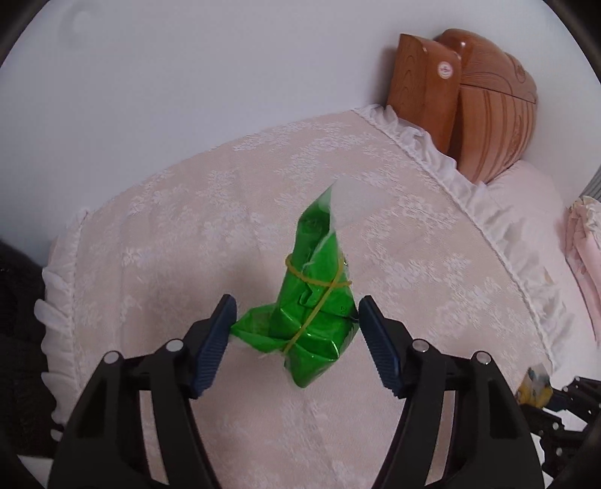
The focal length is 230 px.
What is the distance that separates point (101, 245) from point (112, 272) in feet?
0.203

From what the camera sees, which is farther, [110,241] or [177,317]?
[110,241]

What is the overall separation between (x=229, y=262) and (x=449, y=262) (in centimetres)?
24.8

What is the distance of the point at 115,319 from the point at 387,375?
275 millimetres

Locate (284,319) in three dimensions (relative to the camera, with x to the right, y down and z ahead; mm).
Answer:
(-5, 31, 92)

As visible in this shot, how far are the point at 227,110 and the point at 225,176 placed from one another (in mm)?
114

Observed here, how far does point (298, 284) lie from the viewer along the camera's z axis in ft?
0.319

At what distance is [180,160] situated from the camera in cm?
33.0

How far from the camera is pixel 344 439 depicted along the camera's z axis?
0.141m

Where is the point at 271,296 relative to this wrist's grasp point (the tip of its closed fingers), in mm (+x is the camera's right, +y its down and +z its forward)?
(-24, 14, 86)

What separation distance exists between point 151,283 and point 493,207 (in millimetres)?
479

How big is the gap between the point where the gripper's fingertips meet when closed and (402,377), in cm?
8.0

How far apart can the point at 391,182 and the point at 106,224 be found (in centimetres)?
42.9

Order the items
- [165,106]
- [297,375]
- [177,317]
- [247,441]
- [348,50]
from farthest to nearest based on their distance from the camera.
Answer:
[348,50]
[165,106]
[177,317]
[247,441]
[297,375]

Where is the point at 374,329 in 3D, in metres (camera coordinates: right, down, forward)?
(0.032, 0.034, 0.087)

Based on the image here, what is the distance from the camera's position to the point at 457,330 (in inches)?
7.23

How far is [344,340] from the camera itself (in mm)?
93

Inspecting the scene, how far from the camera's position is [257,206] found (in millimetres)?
274

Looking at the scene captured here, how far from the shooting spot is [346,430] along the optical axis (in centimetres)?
14.6

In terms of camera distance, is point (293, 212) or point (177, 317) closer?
point (177, 317)

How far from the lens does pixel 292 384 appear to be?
6.77 inches

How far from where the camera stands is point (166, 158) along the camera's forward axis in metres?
0.315

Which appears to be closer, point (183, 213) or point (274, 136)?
point (183, 213)

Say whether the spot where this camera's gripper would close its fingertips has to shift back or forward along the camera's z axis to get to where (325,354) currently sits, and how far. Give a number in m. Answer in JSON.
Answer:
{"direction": "back", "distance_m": 0.043}

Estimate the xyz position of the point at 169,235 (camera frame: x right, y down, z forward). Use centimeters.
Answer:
(-15.6, -1.2, 25.5)

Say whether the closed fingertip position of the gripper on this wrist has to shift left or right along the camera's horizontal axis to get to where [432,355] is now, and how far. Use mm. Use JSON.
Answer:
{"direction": "right", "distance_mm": 46}

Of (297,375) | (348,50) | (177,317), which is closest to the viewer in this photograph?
(297,375)
